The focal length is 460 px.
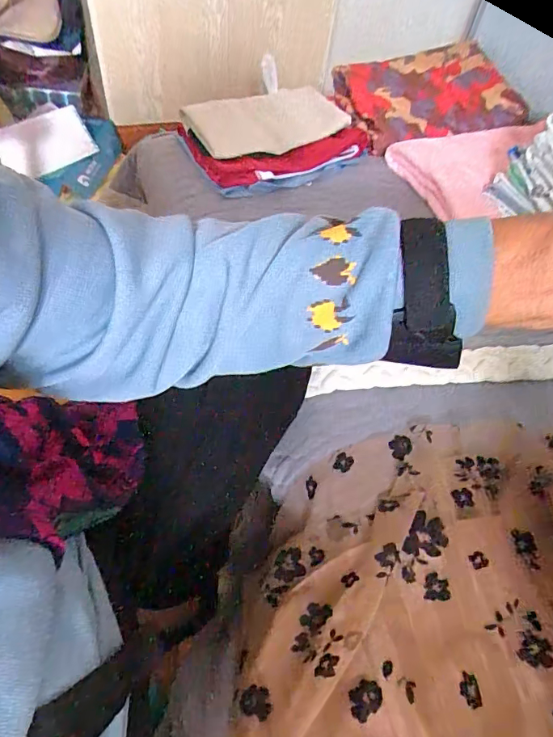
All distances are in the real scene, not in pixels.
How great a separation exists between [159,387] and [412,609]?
0.968 ft

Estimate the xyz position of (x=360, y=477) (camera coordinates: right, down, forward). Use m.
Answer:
(0.086, 0.113, 0.471)

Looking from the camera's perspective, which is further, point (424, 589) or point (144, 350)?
point (424, 589)

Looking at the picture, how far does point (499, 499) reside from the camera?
452 mm

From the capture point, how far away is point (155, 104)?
187.5 centimetres

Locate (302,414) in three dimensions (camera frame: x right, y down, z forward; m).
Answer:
(0.030, 0.053, 0.531)

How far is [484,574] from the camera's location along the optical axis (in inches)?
16.34

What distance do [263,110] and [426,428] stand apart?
0.676m

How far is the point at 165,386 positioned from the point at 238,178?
23.02 inches

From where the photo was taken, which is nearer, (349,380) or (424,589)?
(424,589)

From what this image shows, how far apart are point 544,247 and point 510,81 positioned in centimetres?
84.2

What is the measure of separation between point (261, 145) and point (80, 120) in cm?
86.3

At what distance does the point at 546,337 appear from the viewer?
58.2 centimetres

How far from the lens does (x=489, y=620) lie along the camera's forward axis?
0.392 m

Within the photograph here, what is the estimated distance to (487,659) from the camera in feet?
1.220

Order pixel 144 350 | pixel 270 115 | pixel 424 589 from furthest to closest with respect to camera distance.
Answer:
pixel 270 115 > pixel 424 589 > pixel 144 350

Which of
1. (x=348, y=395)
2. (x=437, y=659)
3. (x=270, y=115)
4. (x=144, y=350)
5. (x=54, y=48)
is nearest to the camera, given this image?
(x=144, y=350)

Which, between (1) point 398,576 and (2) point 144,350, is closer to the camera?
(2) point 144,350

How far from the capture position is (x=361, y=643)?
37.1 cm

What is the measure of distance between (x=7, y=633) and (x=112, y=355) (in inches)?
5.18

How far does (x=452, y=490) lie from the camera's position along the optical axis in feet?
1.508

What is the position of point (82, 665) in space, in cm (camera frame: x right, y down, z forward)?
(-10.4, 15.9, 24.6)

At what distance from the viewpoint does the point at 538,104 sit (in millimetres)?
946
